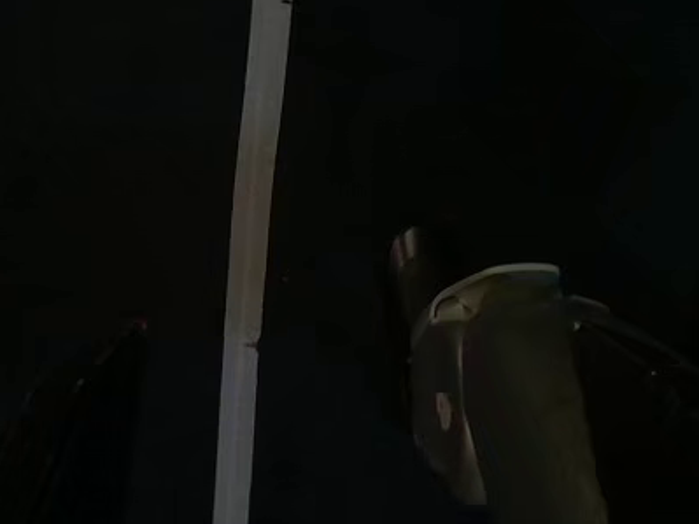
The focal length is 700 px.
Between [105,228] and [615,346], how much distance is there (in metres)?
0.577

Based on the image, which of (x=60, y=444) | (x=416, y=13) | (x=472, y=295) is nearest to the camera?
(x=60, y=444)

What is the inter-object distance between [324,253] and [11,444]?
1.766ft

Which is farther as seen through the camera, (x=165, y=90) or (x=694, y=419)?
(x=165, y=90)

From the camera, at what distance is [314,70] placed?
595mm

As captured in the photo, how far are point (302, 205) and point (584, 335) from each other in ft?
1.693

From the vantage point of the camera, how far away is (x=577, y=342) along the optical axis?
10.7 cm

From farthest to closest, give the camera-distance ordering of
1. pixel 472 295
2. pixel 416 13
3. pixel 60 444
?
1. pixel 416 13
2. pixel 472 295
3. pixel 60 444

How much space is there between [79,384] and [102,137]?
0.565 meters

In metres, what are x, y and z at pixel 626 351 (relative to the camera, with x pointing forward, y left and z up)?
(0.095, -0.037, -0.012)

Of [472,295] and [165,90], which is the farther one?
[165,90]

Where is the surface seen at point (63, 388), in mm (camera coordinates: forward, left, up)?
(82, 34, -15)

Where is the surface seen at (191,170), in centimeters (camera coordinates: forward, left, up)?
(60.8, 13.9, 7.9)

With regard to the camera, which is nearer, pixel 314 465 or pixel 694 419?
pixel 694 419

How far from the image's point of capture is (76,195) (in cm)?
60.7

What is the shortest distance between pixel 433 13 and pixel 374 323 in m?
0.269

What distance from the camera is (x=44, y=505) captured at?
6.8 cm

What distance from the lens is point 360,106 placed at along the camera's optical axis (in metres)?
0.599

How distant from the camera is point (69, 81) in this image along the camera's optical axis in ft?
1.947

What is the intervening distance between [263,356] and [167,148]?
0.666 ft

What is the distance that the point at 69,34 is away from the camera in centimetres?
58.9

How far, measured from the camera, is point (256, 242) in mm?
616

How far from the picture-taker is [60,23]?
58.8cm
